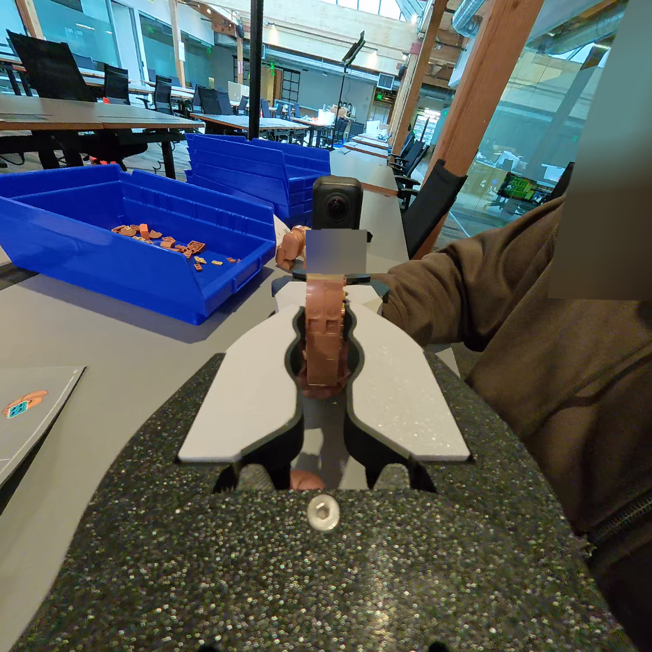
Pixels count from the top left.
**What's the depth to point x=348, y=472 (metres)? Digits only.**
0.24

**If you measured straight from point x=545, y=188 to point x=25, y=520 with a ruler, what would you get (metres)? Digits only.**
5.69

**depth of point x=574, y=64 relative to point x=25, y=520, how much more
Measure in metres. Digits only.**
3.46

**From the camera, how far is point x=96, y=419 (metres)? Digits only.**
0.23

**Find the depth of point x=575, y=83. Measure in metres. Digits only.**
3.64

